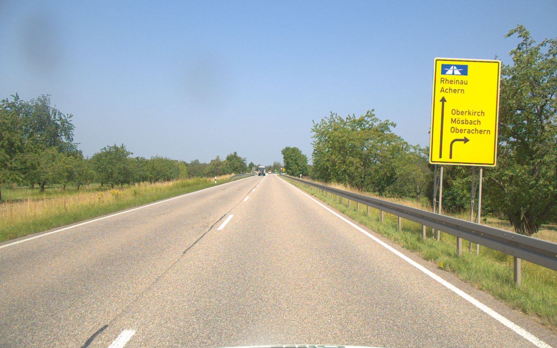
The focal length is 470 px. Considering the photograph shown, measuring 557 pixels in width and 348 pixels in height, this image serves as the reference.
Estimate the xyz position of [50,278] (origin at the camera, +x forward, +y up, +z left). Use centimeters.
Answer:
(661, -145, 328)

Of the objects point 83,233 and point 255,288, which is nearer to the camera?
point 255,288

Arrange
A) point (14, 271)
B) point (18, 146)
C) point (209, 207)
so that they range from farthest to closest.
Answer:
point (18, 146)
point (209, 207)
point (14, 271)

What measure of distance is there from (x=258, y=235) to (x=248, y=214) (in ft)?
18.4

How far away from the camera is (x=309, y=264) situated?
789cm

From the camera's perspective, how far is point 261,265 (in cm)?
777

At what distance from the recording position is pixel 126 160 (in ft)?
216

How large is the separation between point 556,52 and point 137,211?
1489cm

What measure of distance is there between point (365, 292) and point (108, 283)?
3467 mm

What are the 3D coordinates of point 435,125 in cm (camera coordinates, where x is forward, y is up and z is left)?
(1214, 112, -394)

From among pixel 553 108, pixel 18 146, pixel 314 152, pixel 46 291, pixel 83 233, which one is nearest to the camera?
pixel 46 291

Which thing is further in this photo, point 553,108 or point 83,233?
point 553,108

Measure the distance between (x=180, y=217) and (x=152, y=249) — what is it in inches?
243

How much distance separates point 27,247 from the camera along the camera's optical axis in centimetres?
911

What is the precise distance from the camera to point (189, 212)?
57.6ft

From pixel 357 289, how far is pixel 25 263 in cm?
539

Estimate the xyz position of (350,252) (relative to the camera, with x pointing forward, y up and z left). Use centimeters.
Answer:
(934, -154, -133)

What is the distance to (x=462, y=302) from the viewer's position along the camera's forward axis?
5.69 meters

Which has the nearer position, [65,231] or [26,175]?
[65,231]

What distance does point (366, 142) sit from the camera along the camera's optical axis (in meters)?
39.7

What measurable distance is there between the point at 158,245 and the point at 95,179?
55186 millimetres

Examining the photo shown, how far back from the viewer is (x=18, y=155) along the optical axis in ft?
133

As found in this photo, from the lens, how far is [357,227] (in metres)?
13.4
